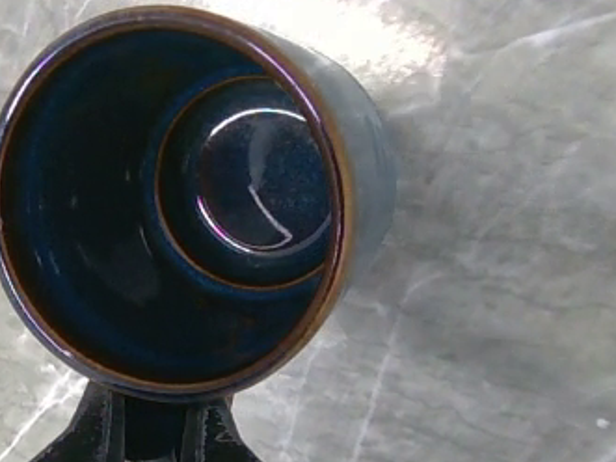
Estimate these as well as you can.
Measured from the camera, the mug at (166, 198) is 166 mm away.
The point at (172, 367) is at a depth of 124 mm.
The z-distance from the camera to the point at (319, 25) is 220 mm.
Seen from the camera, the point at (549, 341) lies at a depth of 227 mm.
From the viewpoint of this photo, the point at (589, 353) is 227 mm away.
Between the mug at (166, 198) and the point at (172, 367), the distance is 54 mm.
